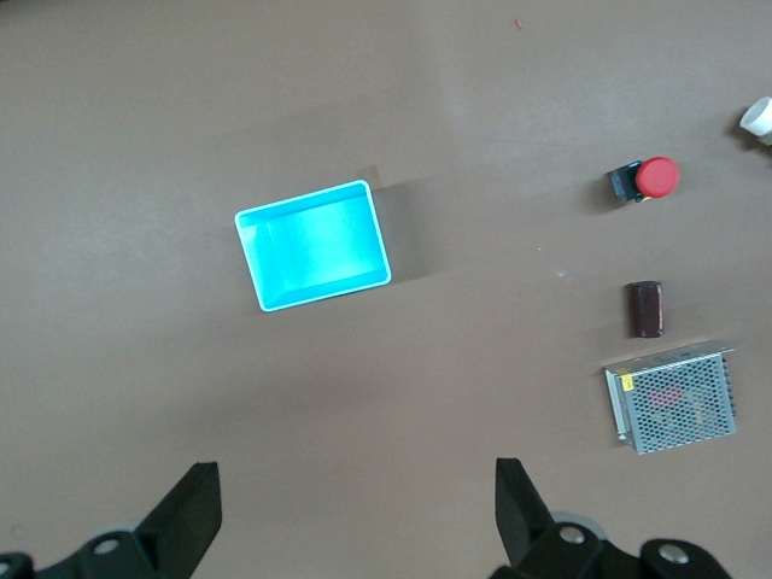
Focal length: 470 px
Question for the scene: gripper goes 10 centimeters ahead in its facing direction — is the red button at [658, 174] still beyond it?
yep
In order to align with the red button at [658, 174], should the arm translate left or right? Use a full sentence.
Relative to my fingers, the red button at [658, 174] is on my right.
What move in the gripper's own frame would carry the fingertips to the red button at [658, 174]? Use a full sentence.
In the tool frame, the offset from the fingertips to the red button at [658, 174] is 26.7 centimeters right, 15.2 centimeters up and 29.5 centimeters forward.
